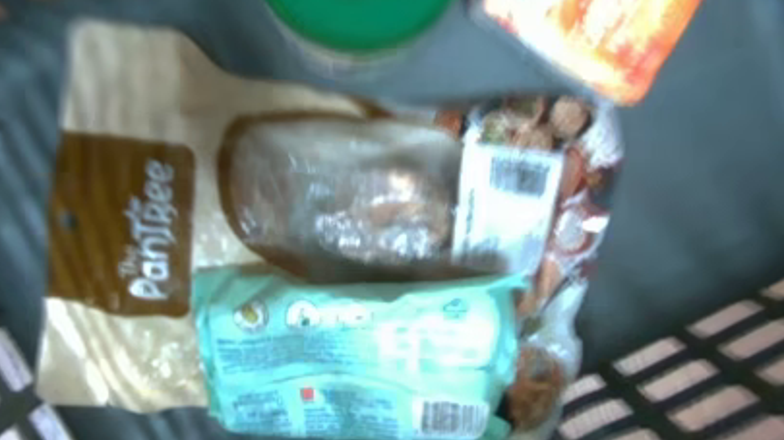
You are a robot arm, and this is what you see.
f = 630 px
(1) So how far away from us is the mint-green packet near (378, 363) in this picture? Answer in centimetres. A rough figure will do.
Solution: Its depth is about 24 centimetres.
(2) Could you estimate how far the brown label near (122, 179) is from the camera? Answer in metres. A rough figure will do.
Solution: It's roughly 0.24 metres from the lens.
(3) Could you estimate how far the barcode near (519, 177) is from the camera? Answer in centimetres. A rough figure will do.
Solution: Looks like 25 centimetres.
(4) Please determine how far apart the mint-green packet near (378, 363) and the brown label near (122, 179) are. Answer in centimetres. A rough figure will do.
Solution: About 12 centimetres, straight-line.
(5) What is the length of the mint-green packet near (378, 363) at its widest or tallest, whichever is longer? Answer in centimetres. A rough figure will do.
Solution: Maybe 12 centimetres.
